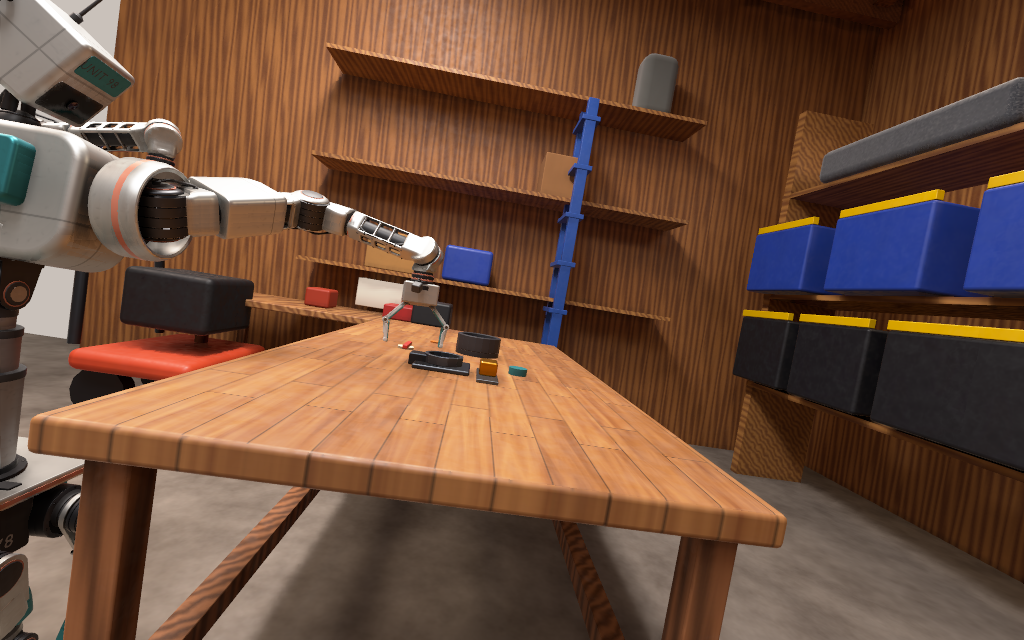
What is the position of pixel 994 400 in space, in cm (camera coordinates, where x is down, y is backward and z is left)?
(32.3, -183.8, -193.6)

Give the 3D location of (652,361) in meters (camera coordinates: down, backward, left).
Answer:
(0.381, -4.208, -1.291)

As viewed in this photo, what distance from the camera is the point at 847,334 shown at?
102.75 inches

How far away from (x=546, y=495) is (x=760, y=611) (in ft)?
6.008

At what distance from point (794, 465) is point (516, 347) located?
2.850 m

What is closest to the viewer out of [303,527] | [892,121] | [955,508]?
[303,527]

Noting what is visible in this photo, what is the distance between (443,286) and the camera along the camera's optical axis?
402.8 centimetres

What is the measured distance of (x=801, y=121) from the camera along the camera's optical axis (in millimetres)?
3522

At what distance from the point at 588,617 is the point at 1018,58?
4338mm

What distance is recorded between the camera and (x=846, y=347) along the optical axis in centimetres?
260.2

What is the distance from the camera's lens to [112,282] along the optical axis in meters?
3.828

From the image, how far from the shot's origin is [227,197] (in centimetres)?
101.9

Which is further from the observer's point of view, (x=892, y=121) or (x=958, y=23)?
(x=892, y=121)

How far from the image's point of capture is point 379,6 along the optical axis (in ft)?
12.602

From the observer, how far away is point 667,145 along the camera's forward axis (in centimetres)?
409.1

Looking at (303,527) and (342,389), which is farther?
(303,527)

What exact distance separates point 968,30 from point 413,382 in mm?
4773

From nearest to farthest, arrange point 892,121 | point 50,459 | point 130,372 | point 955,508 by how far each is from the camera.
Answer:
point 50,459 < point 130,372 < point 955,508 < point 892,121

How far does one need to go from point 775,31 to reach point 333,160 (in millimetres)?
4011

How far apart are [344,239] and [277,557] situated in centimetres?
280.6

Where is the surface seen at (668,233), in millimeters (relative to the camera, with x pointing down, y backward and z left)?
(-782, -4143, -1415)

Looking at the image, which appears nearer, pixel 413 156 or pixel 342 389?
pixel 342 389

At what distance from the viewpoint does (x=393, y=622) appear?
1.465 m
